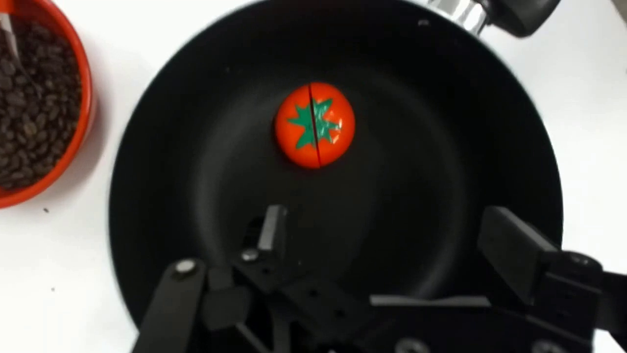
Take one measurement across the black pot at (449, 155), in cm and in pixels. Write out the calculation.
Real size ≈ 25.0 cm
Edge pixels: (114, 167), (548, 139)
Size in the image = √((548 − 114)² + (167 − 139)²) = 435 px
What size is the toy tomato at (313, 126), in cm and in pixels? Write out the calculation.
Real size ≈ 5.8 cm
Edge pixels: (283, 151), (347, 100)
Size in the image = √((347 − 283)² + (151 − 100)²) = 82 px
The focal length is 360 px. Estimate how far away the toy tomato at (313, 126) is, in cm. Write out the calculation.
Distance = focal length × real size / size in the image = 360 × 5.8 / 82 = 25.5 cm
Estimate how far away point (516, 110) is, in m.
0.216
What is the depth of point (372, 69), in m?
0.268
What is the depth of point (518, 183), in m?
0.231
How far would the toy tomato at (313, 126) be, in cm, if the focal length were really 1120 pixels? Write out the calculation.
Distance = focal length × real size / size in the image = 1120 × 5.8 / 82 = 79.2 cm
